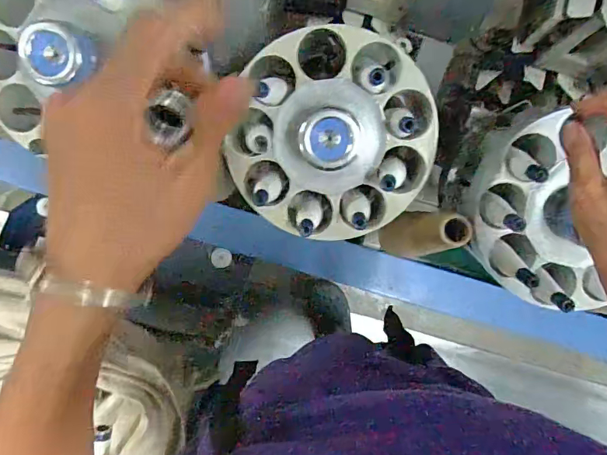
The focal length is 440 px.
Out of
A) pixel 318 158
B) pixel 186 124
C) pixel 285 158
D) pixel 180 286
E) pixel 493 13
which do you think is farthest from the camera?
pixel 180 286

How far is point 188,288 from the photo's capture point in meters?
1.069

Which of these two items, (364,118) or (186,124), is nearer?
(186,124)

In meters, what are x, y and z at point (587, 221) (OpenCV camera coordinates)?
(0.210, -0.005, 0.328)

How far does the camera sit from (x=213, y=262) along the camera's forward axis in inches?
43.38

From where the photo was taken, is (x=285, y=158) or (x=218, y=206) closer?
(x=285, y=158)

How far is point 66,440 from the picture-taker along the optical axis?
23.1 cm

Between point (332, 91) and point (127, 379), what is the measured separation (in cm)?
47.6

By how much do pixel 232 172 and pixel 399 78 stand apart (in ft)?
0.746

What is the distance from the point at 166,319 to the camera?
103.4cm

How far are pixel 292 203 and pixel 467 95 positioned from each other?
1.486 feet

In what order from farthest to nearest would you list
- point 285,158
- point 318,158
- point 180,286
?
point 180,286 > point 285,158 > point 318,158

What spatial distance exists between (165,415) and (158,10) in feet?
1.728

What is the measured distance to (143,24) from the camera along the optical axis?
0.507 m

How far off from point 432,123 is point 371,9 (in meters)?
0.280

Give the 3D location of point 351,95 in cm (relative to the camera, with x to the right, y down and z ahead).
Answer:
(5.5, -15.4, 50.9)

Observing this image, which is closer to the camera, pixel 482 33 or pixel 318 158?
pixel 318 158

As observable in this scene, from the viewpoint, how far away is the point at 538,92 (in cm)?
74.3

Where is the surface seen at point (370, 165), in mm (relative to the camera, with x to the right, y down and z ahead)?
(80, -75, 534)

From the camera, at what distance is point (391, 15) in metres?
0.685

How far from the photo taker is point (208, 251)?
3.591 ft

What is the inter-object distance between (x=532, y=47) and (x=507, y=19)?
58mm

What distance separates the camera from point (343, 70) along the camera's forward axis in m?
0.509
